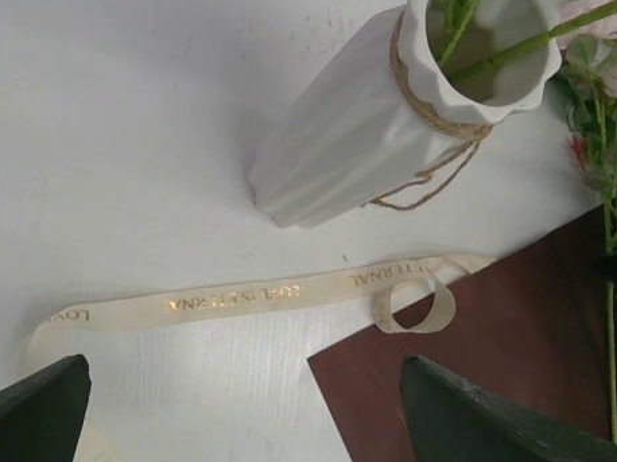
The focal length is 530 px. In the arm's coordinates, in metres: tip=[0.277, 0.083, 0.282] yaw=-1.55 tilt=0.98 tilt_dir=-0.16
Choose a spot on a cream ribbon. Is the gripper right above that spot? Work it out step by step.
Cream ribbon: at (166, 309)
Spot straight below the gripper: (157, 355)
Error right in the picture ≈ 0.006 m
Error up in the picture ≈ 0.035 m
Picture right, in the arm's axes = (cos(yaw), sin(yaw)) = (cos(-1.55), sin(-1.55)) = (0.021, -1.000)
Picture up, in the arm's axes = (-sin(yaw), cos(yaw)) = (1.000, 0.021)
Move = error right · picture right + error up · picture up = 0.006 · (0.021, -1.000) + 0.035 · (1.000, 0.021) = (0.035, -0.005) m
Goal = tip + move = (0.277, 0.083) + (0.035, -0.005) = (0.312, 0.078) m
Length of the move = √(0.035² + (-0.005)²) = 0.035 m
Lined up (within 0.02 m)? 0.035 ≥ 0.02, so no
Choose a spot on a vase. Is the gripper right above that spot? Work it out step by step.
Vase: at (369, 131)
Spot straight below the gripper: (157, 355)
Error right in the picture ≈ 0.079 m
Error up in the picture ≈ 0.107 m
Picture right, in the arm's axes = (cos(yaw), sin(yaw)) = (cos(-1.55), sin(-1.55)) = (0.021, -1.000)
Picture up, in the arm's axes = (-sin(yaw), cos(yaw)) = (1.000, 0.021)
Move = error right · picture right + error up · picture up = 0.079 · (0.021, -1.000) + 0.107 · (1.000, 0.021) = (0.109, -0.077) m
Goal = tip + move = (0.277, 0.083) + (0.109, -0.077) = (0.386, 0.006) m
Length of the move = √(0.109² + (-0.077)²) = 0.133 m
Lined up (within 0.02 m)? 0.133 ≥ 0.02, so no
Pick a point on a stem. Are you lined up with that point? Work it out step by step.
Stem: at (600, 15)
Spot straight below the gripper: (157, 355)
Error right in the picture ≈ 0.140 m
Error up in the picture ≈ 0.131 m
Picture right, in the arm's axes = (cos(yaw), sin(yaw)) = (cos(-1.55), sin(-1.55)) = (0.021, -1.000)
Picture up, in the arm's axes = (-sin(yaw), cos(yaw)) = (1.000, 0.021)
Move = error right · picture right + error up · picture up = 0.140 · (0.021, -1.000) + 0.131 · (1.000, 0.021) = (0.134, -0.137) m
Goal = tip + move = (0.277, 0.083) + (0.134, -0.137) = (0.411, -0.054) m
Length of the move = √(0.134² + (-0.137)²) = 0.192 m
Lined up (within 0.02 m)? 0.192 ≥ 0.02, so no
